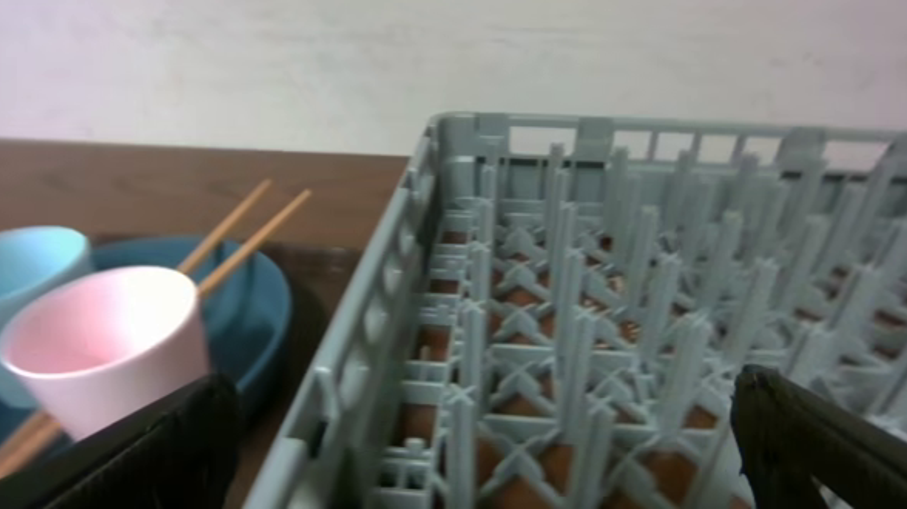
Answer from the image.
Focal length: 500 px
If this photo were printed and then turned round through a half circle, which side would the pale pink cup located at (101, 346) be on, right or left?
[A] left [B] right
B
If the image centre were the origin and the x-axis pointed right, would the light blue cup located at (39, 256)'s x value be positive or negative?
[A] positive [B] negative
B
